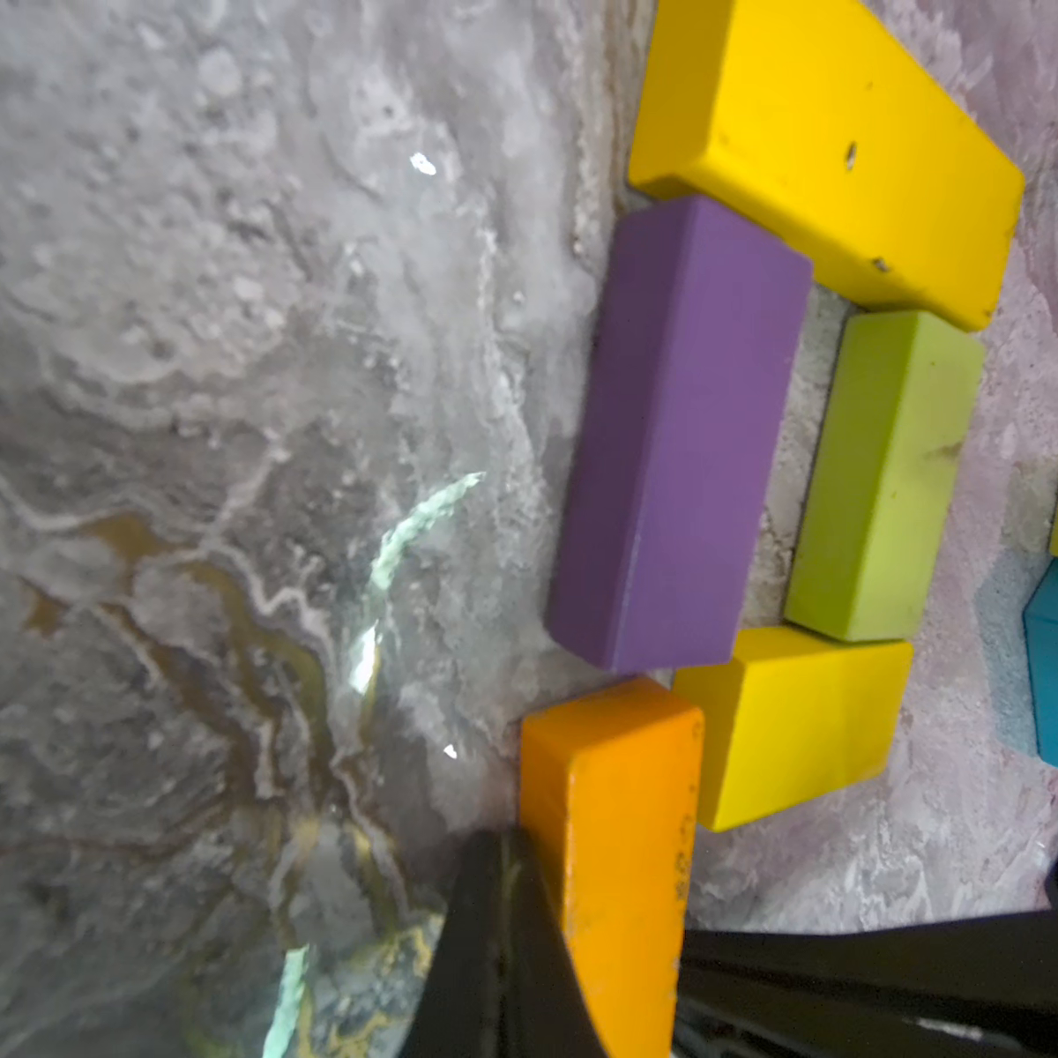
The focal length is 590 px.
Question: The purple block at (678, 429) width?
Answer: 3.1 cm

Question: how far the purple block at (678, 429) from the orange block at (614, 842)
Answer: 5.9 cm

Question: Depth reading at the orange block at (614, 842)?
Answer: 9.1 cm

Question: What distance is the purple block at (678, 429) from the camera at?
Answer: 8.1 cm

